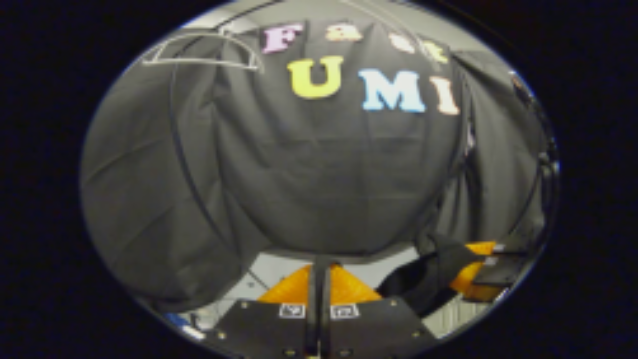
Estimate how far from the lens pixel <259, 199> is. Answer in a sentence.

In camera coordinates, pixel <259, 199> has a depth of 0.960 meters.

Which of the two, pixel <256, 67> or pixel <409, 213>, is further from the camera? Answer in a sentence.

Given pixel <256, 67> and pixel <409, 213>, the farther one from the lens is pixel <409, 213>.

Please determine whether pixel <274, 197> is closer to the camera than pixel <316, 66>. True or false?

False

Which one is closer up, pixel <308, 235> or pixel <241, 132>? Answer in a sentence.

Measured from the camera, the closer of pixel <308, 235> and pixel <241, 132> is pixel <241, 132>.

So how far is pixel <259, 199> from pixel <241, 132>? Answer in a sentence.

The straight-line distance between pixel <259, 199> and pixel <241, 132> is 0.478 meters.

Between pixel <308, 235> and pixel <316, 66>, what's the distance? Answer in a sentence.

Between pixel <308, 235> and pixel <316, 66>, the distance is 1.207 meters.

